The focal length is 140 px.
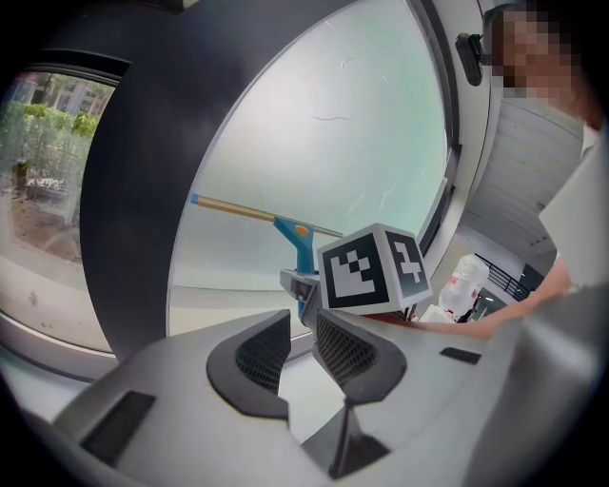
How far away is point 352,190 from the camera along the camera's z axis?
0.345 m

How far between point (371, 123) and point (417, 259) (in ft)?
1.171

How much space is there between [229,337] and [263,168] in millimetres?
220

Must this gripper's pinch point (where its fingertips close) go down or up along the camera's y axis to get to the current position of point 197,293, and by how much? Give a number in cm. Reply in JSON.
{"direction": "down", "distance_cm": 5.7}

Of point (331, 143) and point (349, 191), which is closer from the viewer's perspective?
point (331, 143)

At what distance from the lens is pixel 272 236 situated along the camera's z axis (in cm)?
27.6

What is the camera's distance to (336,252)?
0.395 feet

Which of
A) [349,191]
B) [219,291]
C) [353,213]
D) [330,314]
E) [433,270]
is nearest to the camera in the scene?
[330,314]

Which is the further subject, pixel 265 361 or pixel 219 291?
pixel 219 291

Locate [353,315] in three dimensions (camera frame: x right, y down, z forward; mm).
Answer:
(38, 53, 94)

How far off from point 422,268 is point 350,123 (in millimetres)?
311

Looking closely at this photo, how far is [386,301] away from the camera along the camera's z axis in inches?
3.21

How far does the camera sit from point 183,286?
206 mm

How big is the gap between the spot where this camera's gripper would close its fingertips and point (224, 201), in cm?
19.0

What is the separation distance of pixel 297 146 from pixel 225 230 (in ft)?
0.608

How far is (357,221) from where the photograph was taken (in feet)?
1.374

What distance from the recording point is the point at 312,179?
0.872 feet

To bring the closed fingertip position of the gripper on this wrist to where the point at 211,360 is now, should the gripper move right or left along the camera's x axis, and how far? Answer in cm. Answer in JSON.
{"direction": "left", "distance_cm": 4.6}

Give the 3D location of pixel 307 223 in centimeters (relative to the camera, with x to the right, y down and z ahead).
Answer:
(1.4, -4.1, 31.1)

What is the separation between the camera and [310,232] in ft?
0.832

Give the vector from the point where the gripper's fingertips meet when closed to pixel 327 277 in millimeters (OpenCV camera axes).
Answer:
(15, -23, 10)

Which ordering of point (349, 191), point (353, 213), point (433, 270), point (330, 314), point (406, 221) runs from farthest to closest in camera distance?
point (433, 270), point (406, 221), point (353, 213), point (349, 191), point (330, 314)

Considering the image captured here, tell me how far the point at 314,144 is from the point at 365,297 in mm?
259

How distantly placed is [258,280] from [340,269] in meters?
0.238

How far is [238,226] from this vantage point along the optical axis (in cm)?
22.9

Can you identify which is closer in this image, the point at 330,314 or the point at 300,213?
the point at 330,314

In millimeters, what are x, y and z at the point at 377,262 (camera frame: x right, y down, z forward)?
(53, 14, 93)
